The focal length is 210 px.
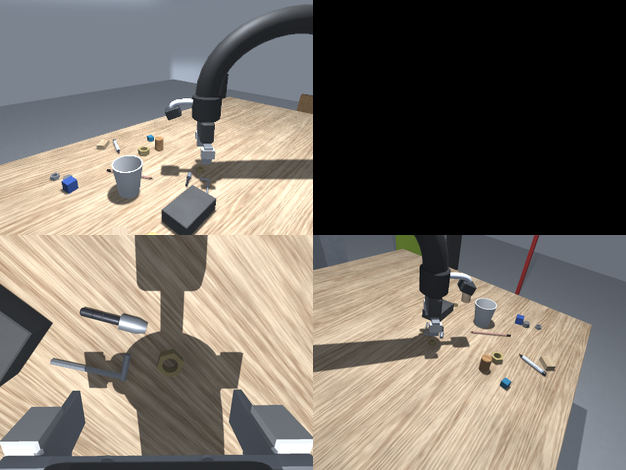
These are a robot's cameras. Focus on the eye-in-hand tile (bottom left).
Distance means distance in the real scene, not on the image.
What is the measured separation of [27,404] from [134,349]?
0.384ft

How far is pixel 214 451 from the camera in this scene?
210 millimetres

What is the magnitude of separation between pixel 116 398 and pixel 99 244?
125mm

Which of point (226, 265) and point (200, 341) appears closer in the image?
point (226, 265)

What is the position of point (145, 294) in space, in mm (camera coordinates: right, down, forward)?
(-9, -43, 153)

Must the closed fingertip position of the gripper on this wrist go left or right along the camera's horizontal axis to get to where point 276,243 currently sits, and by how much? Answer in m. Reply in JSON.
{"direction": "right", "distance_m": 0.081}

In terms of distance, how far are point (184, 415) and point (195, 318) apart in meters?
0.093

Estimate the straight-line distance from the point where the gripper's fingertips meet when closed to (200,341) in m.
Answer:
0.070

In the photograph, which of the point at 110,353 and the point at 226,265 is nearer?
the point at 226,265

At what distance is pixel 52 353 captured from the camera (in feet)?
0.567

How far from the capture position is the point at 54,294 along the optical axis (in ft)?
0.507

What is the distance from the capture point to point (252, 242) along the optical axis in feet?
0.454

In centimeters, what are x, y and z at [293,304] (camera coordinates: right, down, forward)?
(10.2, -3.6, 15.3)

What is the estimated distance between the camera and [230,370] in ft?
0.573

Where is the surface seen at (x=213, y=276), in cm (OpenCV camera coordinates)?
(4.1, -5.4, 14.7)

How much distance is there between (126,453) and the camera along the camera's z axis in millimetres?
214

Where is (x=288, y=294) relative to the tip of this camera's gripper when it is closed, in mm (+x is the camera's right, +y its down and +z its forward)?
(97, -74, 30)

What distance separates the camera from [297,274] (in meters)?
0.145

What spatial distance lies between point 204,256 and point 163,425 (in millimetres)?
150

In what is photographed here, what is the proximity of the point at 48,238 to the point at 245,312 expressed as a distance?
15.0 centimetres

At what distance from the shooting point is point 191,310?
6.16 inches

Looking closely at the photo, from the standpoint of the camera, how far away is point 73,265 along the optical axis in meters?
0.147

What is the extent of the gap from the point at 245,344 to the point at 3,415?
0.233 metres
